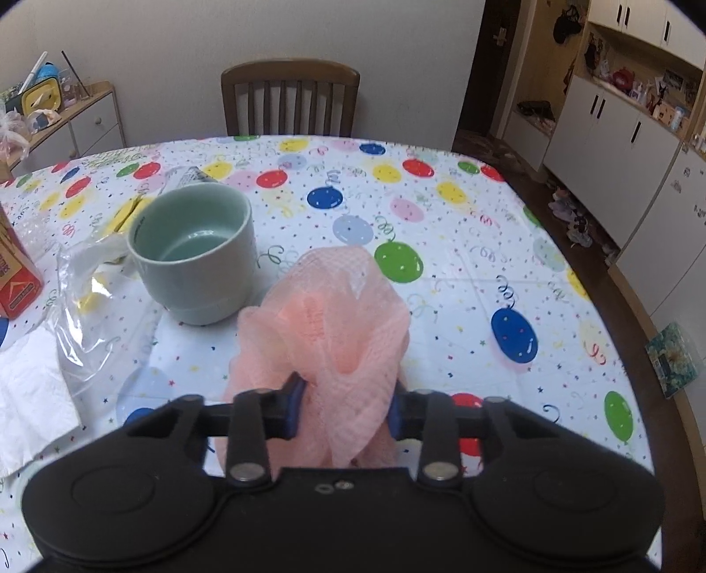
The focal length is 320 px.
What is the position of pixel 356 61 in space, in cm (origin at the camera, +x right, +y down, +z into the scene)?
(3.6, -80.2, 89.1)

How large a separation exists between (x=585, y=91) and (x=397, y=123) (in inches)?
63.34

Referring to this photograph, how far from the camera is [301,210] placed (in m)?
0.330

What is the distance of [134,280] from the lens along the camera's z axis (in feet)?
0.824

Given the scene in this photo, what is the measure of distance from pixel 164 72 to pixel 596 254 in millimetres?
2438

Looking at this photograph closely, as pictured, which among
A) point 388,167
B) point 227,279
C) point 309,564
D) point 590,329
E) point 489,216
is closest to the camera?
point 309,564

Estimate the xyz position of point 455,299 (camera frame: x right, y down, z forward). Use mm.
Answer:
(93, -1, 269)

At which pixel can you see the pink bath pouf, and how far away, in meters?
[326, 326], 0.129 meters

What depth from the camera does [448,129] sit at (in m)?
1.111

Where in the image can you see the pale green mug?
(193,255)

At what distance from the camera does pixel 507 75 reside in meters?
2.126

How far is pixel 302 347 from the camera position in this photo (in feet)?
0.419

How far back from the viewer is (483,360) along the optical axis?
232mm

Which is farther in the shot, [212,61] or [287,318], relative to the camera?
[212,61]

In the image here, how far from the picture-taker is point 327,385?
11.5 centimetres

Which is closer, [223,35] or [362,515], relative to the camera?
[362,515]

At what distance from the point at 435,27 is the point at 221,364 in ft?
3.904

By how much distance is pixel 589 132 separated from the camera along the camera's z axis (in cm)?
149.3

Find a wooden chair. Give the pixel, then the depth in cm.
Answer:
[291, 71], 86.2 cm

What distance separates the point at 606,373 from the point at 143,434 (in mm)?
335
